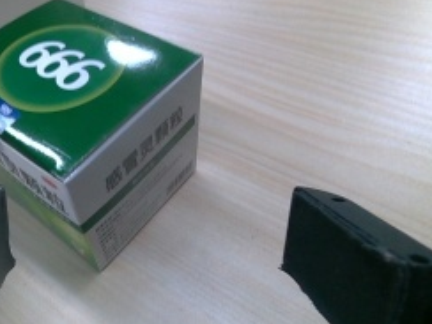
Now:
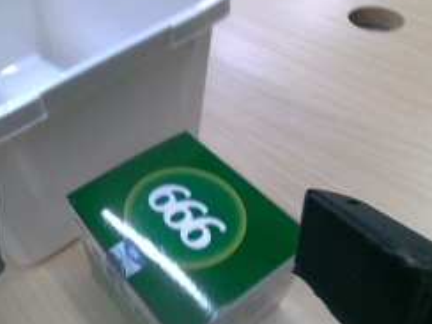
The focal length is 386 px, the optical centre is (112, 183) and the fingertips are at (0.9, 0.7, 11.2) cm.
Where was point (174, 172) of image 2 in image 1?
[45, 31]
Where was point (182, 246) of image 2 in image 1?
[59, 91]
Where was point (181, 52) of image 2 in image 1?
out of view
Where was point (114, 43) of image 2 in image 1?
out of view
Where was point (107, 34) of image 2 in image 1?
out of view
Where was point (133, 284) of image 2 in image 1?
[8, 137]
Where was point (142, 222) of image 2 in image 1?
[13, 80]
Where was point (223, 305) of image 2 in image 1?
[110, 133]
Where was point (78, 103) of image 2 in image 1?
out of view
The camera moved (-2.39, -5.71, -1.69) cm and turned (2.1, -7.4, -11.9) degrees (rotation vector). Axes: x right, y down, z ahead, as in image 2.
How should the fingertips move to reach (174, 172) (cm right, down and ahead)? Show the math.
Match in image 1: (45, 31)
Lens distortion: small
Without the rotation = (45, 31) rotated by (-2.1, 7.4, 11.9) degrees = (126, 43)
Parallax in y = 43 - 172 = -129 px
Pixels from centre = 43 - 183 = -140 px
Depth = (focal length * move down - pixels from centre * move ahead) / parallax = (386 * (-5.71) - (-140) * (-1.69)) / (-129) = (-2204.06 - 236.6) / (-129) = -2440.66 / (-129) = 18.9 cm
Right of the camera = (x - centre x) * depth / focal length = (174 - 112) * 18.9 / 386 = 3.0 cm
Down from the camera = (y - centre y) * depth / focal length = (172 - 183) * 18.9 / 386 = -0.5 cm
From the fingertips = (right, down, depth) - fingertips = (3.0, -0.5, 18.9) - (0.9, 0.7, 11.2) = (2.1, -1.2, 7.7) cm
Would closing now pinch that exact spot? no
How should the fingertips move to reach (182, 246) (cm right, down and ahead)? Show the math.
Match in image 1: (59, 91)
Lens distortion: small
Without the rotation = (59, 91) rotated by (-2.1, 7.4, 11.9) degrees = (127, 103)
Parallax in y = 103 - 246 = -143 px
Pixels from centre = 103 - 183 = -80 px
Depth = (focal length * move down - pixels from centre * move ahead) / parallax = (386 * (-5.71) - (-80) * (-1.69)) / (-143) = (-2204.06 - 135.2) / (-143) = -2339.26 / (-143) = 16.4 cm
Right of the camera = (x - centre x) * depth / focal length = (182 - 112) * 16.4 / 386 = 3.0 cm
Down from the camera = (y - centre y) * depth / focal length = (246 - 183) * 16.4 / 386 = 2.7 cm
From the fingertips = (right, down, depth) - fingertips = (3.0, 2.7, 16.4) - (0.9, 0.7, 11.2) = (2.1, 2.0, 5.2) cm
Would closing now pinch that exact spot? no
